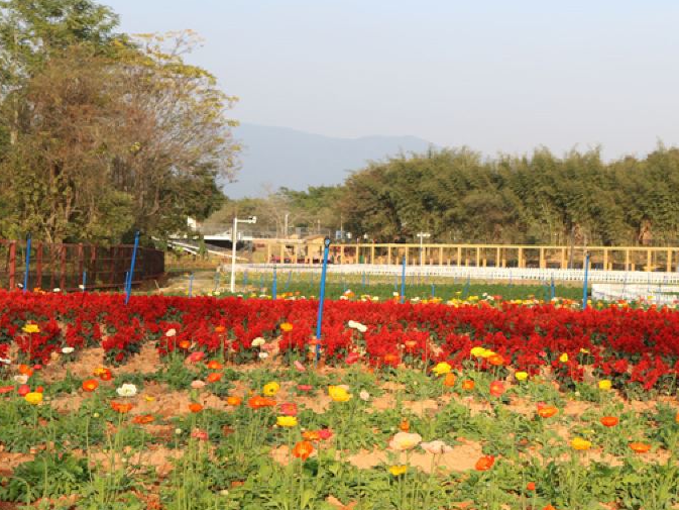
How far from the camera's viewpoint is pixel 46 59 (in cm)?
3791

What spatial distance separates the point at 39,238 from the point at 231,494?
2553cm

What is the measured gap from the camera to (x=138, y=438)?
6.40 metres

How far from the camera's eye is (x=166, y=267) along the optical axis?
53.6 meters

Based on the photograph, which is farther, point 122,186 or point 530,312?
point 122,186

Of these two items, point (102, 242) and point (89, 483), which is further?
point (102, 242)

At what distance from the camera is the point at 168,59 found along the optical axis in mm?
37778

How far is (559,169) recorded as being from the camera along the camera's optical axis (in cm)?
5666

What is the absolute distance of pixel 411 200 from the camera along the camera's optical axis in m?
60.7

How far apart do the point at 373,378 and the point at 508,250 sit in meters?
49.3

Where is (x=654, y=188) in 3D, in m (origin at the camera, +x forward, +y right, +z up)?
(52.25, 19.74, 4.17)

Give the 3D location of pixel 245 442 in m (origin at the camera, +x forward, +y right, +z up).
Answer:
(6.12, -0.69, -1.38)

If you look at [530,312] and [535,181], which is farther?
[535,181]

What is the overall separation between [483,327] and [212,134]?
28.8m

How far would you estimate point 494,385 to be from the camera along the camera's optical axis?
6.41m

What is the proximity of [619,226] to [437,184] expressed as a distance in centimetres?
1316

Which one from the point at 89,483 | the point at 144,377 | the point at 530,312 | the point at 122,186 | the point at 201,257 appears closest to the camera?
the point at 89,483

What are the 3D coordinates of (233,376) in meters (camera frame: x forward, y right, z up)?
(8.93, -1.14, -1.30)

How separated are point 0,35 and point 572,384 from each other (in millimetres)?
37362

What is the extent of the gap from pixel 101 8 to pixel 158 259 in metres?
16.0

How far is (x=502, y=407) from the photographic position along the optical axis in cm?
773

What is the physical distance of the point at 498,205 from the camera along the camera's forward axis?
187 feet

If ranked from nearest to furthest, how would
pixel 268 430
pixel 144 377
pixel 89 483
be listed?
pixel 89 483
pixel 268 430
pixel 144 377
